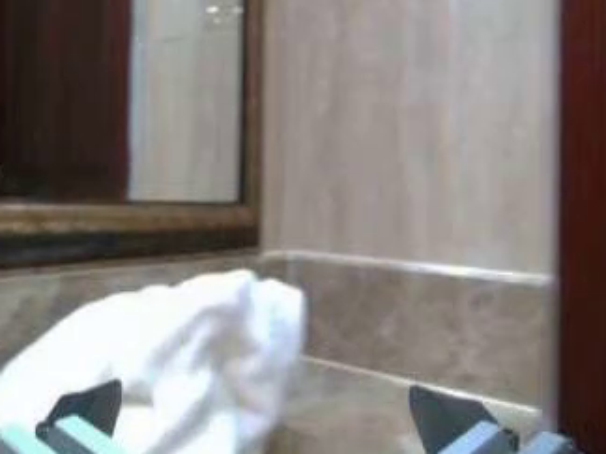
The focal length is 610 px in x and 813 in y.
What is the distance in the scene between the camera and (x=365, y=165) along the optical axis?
881 mm

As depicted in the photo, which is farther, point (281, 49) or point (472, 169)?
point (281, 49)

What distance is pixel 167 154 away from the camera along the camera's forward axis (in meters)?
1.06

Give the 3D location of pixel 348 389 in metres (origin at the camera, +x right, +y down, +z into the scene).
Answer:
(0.055, 0.154, 0.790)

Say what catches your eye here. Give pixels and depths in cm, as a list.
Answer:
- towel [161,370]: 49.3 cm

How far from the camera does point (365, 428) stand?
662mm

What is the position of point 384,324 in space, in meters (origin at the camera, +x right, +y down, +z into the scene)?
(0.107, 0.098, 0.848)

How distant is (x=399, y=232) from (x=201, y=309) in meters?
0.41

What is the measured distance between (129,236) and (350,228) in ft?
1.15

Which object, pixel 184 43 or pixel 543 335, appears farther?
pixel 184 43

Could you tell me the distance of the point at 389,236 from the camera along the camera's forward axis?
2.826 feet

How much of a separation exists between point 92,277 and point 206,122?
453 millimetres

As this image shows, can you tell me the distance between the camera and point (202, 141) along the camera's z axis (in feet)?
3.39

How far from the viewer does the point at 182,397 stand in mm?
488

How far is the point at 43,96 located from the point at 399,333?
996mm

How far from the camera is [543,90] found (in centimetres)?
76.6

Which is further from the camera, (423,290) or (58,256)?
(423,290)

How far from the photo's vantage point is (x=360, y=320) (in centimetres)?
86.6
